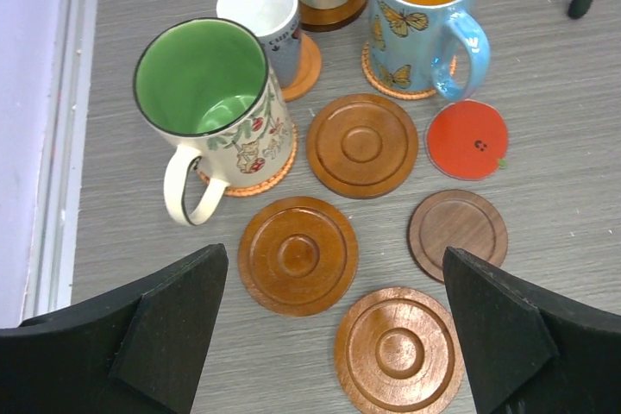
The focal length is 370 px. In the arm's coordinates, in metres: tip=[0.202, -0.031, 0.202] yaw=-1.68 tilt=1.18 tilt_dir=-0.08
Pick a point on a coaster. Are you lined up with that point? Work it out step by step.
Coaster: at (362, 135)
Going straight down, the gripper lands at: (347, 294)
Offset right in the image ≈ 0.016 m
Offset up in the image ≈ 0.153 m
Image right, in the arm's axes = (cos(yaw), sin(yaw)) = (cos(-1.68), sin(-1.68)) = (-0.109, -0.994)
Image up, in the arm's axes = (-sin(yaw), cos(yaw)) = (0.994, -0.109)
Move = offset right × image right + offset up × image up = 0.016 × (-0.109, -0.994) + 0.153 × (0.994, -0.109) = (0.150, -0.033) m
New position = tip + move = (0.202, -0.031) + (0.150, -0.033) = (0.352, -0.064) m
Distance to move = √(0.150² + (-0.033)²) = 0.154 m
Lined up (within 0.02 m)? 0.154 ≥ 0.02, so no
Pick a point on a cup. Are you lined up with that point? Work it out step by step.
Cup: at (210, 101)
Going straight down, the gripper lands at: (347, 294)
Offset right in the image ≈ -0.131 m
Offset up in the image ≈ 0.181 m
Image right, in the arm's axes = (cos(yaw), sin(yaw)) = (cos(-1.68), sin(-1.68)) = (-0.109, -0.994)
Image up, in the arm's axes = (-sin(yaw), cos(yaw)) = (0.994, -0.109)
Move = offset right × image right + offset up × image up = -0.131 × (-0.109, -0.994) + 0.181 × (0.994, -0.109) = (0.194, 0.110) m
New position = tip + move = (0.202, -0.031) + (0.194, 0.110) = (0.396, 0.079) m
Distance to move = √(0.194² + 0.110²) = 0.223 m
Lined up (within 0.02 m)? 0.223 ≥ 0.02, so no
